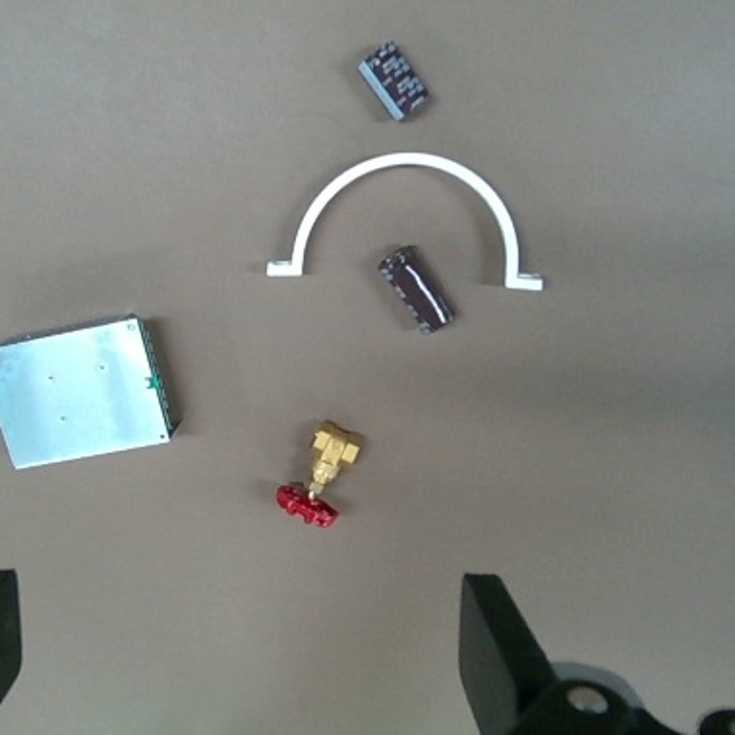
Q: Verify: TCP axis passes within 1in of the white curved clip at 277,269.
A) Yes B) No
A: B
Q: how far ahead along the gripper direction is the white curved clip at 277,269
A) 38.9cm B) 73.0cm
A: A
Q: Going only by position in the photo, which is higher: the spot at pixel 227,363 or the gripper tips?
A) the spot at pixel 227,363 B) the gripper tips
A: A
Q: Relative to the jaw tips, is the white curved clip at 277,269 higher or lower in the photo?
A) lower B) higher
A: B
